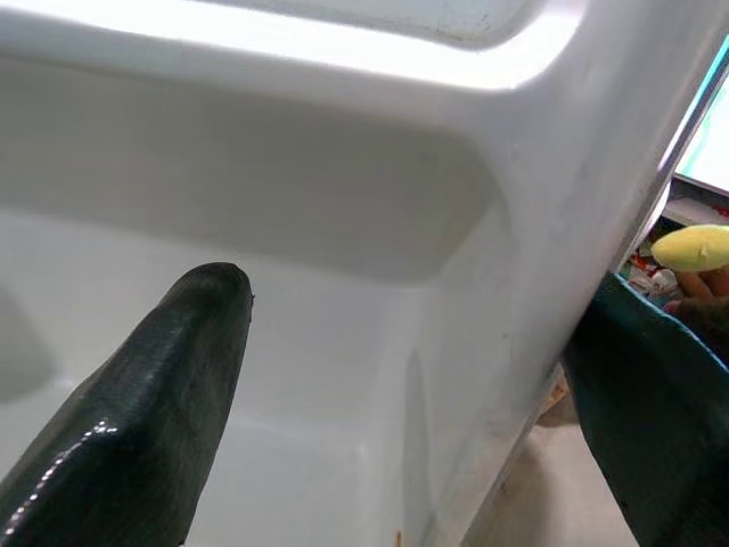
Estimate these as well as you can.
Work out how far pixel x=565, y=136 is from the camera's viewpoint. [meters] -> Pixel x=565, y=136 sits about 0.068 meters away.
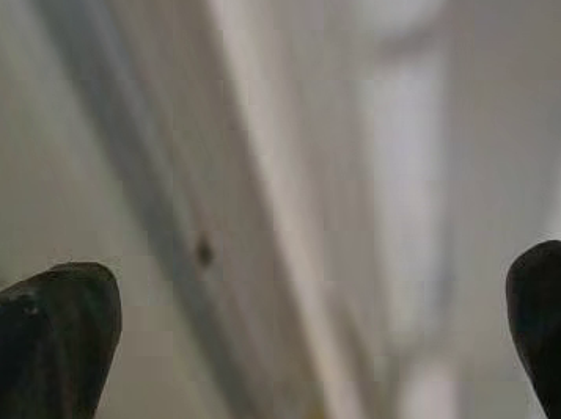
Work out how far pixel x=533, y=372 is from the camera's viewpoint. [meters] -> Pixel x=533, y=372 sits about 0.090 meters away.
